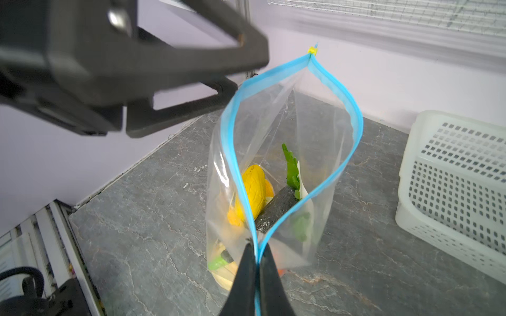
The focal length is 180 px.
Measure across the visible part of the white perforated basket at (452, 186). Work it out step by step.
Real size ≈ 25.4 cm
Edges: (450, 114), (450, 254)
Size in the image = 254 − 114 = 140 px
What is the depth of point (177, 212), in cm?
40.6
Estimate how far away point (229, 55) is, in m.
0.08
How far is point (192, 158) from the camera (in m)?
0.50
